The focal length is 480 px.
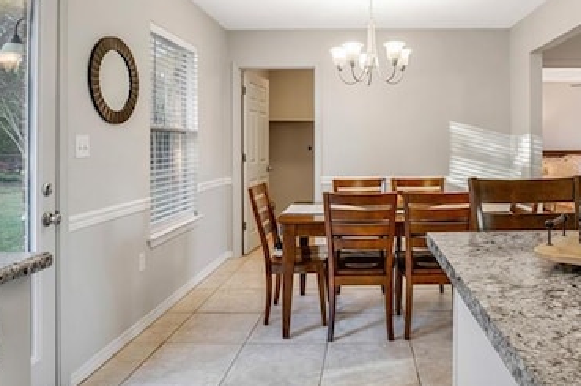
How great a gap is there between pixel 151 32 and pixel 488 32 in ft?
10.7

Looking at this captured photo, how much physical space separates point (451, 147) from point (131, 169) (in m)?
3.11

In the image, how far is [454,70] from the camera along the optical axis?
15.4 ft

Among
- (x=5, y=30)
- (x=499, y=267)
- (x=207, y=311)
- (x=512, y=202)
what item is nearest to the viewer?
(x=499, y=267)

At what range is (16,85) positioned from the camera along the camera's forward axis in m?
2.24

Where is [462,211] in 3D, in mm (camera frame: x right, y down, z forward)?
(1023, 114, 2781)

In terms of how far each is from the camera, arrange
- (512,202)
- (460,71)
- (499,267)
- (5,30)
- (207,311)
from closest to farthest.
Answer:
(499,267) → (512,202) → (5,30) → (207,311) → (460,71)

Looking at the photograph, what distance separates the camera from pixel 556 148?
7510 millimetres

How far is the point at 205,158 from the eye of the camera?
14.9ft

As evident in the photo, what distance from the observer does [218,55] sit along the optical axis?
4820 millimetres

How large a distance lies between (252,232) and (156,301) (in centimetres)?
206

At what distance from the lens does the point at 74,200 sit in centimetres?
260

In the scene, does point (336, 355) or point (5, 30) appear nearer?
point (5, 30)

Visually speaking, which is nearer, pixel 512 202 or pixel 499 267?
pixel 499 267

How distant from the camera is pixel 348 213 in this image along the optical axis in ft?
9.37

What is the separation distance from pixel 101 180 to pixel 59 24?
835 millimetres

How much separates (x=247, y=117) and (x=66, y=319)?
312 centimetres

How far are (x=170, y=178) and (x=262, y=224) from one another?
1055 millimetres

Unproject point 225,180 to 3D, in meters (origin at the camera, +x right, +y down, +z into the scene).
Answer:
(-0.63, -0.15, 5.10)

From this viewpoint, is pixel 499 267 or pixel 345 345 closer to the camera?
pixel 499 267

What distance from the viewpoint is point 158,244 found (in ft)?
11.7

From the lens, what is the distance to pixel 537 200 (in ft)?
5.87

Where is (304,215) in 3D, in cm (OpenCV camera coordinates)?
(11, 13, 319)
